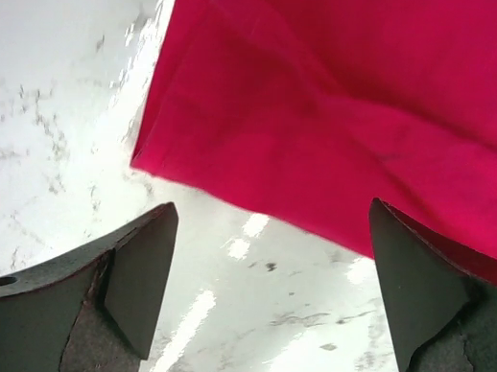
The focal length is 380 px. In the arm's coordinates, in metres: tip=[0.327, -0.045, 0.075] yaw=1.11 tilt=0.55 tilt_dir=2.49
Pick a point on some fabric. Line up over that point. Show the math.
Fabric: at (339, 72)
Going straight down, the gripper lands at: (259, 162)
Offset right in the picture ~ 0.042 m
Offset up in the picture ~ 0.049 m
Picture right, in the arm's axes = (cos(yaw), sin(yaw)) = (cos(1.11), sin(1.11)) = (0.445, 0.896)
Picture up, in the arm's axes = (-sin(yaw), cos(yaw)) = (-0.896, 0.445)
Move = offset right * picture right + offset up * picture up = 0.042 * (0.445, 0.896) + 0.049 * (-0.896, 0.445) = (-0.025, 0.059) m
Goal = tip + move = (0.327, -0.045) + (-0.025, 0.059) = (0.302, 0.014) m
Distance to move = sqrt((-0.025)**2 + 0.059**2) = 0.064 m
Lined up before the move (within 0.02 m)? 0.064 >= 0.02, so no
